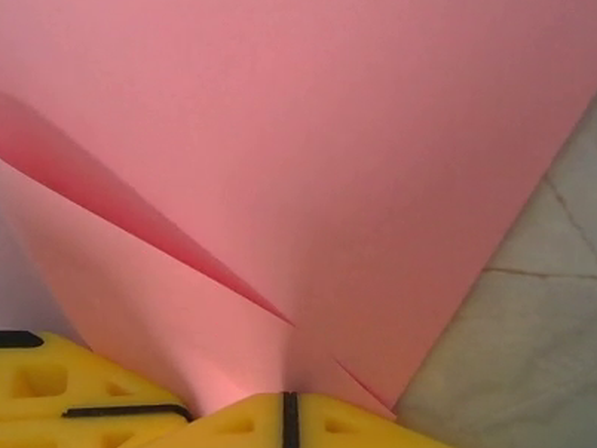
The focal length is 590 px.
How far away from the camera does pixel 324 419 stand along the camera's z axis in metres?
0.081

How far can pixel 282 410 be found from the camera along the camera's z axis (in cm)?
8.3

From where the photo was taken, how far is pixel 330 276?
0.256ft

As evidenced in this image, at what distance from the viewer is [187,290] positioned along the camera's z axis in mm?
97

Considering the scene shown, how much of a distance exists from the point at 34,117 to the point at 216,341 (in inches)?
1.98

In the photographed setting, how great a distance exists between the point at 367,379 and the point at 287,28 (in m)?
0.048

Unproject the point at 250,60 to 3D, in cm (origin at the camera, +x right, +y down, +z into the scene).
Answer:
(-0.6, -2.0, 7.0)

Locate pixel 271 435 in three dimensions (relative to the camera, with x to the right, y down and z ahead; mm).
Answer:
(-4, 27, 76)

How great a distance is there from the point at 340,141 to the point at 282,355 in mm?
38

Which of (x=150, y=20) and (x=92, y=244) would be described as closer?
(x=150, y=20)

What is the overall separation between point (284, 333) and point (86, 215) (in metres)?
0.043

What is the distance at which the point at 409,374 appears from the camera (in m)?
0.078

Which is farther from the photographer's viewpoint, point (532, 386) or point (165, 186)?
point (165, 186)

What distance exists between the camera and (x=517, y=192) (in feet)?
0.194

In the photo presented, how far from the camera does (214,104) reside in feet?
0.249

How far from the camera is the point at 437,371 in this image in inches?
2.96

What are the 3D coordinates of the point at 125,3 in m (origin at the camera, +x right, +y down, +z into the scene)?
(-0.023, -0.030, 0.077)

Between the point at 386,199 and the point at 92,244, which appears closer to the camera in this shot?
the point at 386,199

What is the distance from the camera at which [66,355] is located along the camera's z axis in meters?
0.118

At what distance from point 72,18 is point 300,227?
46 mm

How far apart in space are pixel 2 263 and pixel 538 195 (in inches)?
4.67

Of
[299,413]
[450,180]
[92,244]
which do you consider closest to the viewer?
[450,180]

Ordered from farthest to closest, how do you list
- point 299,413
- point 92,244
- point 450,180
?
point 92,244 → point 299,413 → point 450,180
